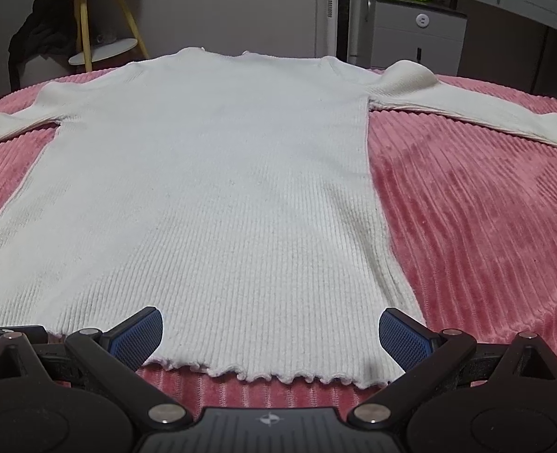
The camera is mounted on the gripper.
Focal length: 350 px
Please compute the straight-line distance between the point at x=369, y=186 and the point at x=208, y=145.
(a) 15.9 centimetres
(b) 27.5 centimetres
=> a
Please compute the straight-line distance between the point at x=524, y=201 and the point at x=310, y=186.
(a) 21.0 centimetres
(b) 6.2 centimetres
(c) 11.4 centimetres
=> a
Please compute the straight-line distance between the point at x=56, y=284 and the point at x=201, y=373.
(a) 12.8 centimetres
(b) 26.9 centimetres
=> a
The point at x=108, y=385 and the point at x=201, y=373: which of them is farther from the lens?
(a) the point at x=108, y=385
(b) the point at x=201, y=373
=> b
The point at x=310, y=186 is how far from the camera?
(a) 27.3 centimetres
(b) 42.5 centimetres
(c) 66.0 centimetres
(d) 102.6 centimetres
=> a
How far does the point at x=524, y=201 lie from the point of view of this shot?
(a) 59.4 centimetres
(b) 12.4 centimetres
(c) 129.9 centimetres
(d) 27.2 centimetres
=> d
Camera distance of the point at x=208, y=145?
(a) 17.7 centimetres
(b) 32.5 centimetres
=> b
